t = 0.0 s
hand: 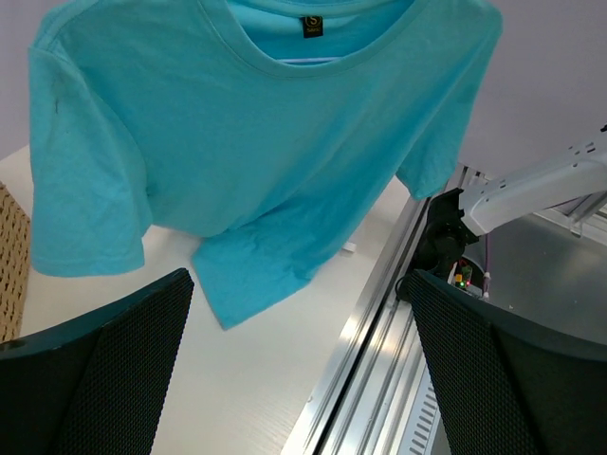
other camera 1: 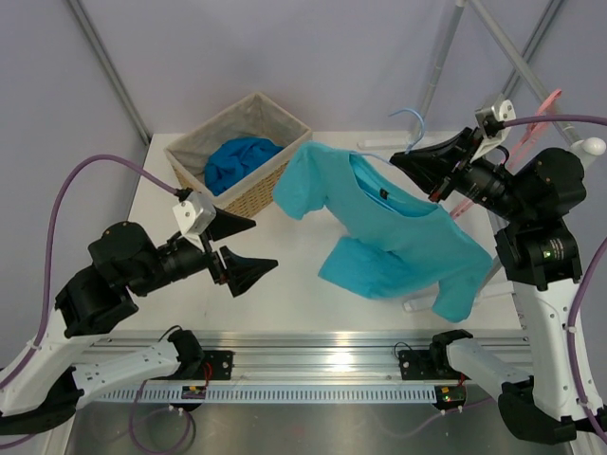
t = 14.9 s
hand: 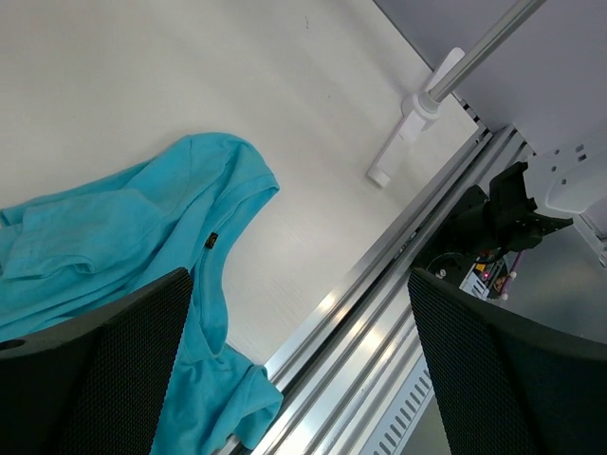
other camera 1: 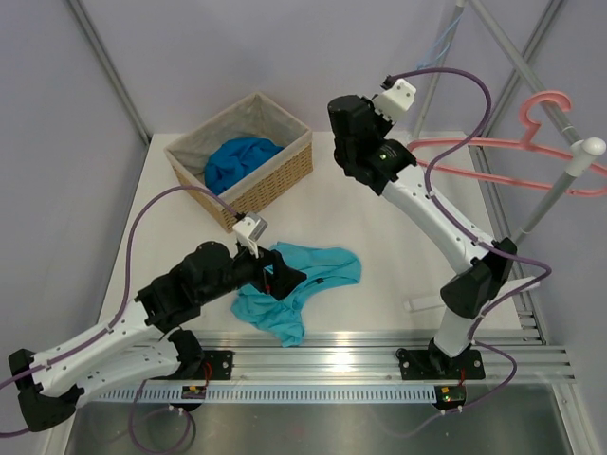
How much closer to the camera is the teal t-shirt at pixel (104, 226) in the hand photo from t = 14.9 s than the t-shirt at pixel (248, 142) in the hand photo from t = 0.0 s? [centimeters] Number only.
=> 10.2
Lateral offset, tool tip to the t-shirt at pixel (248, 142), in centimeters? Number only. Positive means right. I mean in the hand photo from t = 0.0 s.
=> -5.8
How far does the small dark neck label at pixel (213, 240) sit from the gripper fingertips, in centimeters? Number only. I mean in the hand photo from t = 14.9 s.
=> 22.8
